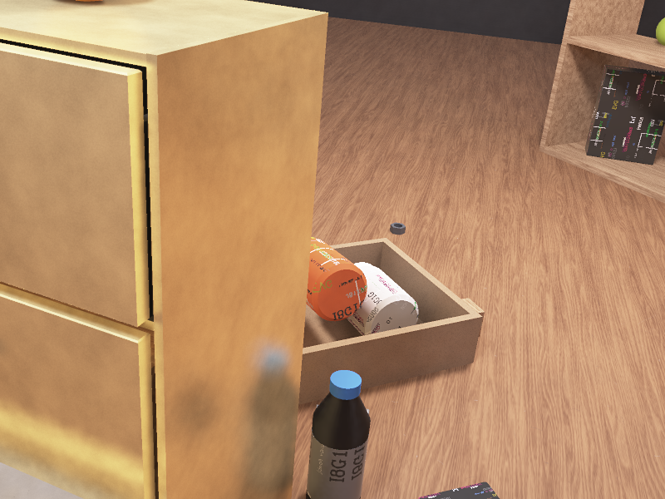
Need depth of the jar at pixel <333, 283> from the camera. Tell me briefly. Estimated at 37.2 inches.
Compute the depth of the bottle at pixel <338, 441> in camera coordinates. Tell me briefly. It's about 27.7 inches away.
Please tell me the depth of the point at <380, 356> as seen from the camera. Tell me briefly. It's about 36.9 inches away.
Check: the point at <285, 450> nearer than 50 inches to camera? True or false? True
